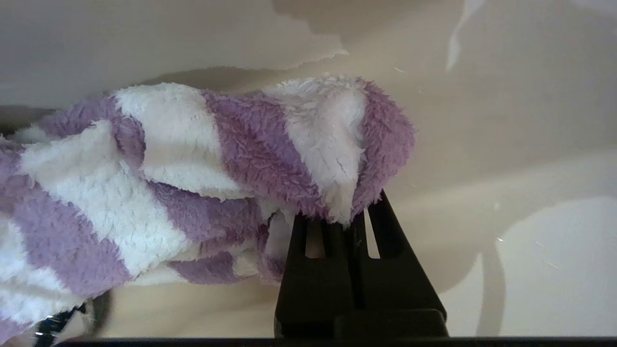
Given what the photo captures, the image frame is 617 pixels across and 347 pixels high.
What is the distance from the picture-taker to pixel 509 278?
0.17 metres

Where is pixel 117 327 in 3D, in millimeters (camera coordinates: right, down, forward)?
(-127, 99, 205)

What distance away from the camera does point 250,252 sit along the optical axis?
0.482ft

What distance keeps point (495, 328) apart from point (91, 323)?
240 mm

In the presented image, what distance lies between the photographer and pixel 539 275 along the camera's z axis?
0.564 feet

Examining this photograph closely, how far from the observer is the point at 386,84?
0.16 meters

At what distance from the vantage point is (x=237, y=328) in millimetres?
204

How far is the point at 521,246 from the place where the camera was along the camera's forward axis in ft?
0.55

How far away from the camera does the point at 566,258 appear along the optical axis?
0.17 metres

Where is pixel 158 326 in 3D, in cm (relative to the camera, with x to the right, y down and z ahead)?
(-9.9, 9.8, 20.4)

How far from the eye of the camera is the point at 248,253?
0.15 m

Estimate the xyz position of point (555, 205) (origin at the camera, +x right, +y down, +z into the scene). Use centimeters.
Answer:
(12.5, 1.4, 15.7)

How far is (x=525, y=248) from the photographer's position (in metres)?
0.17
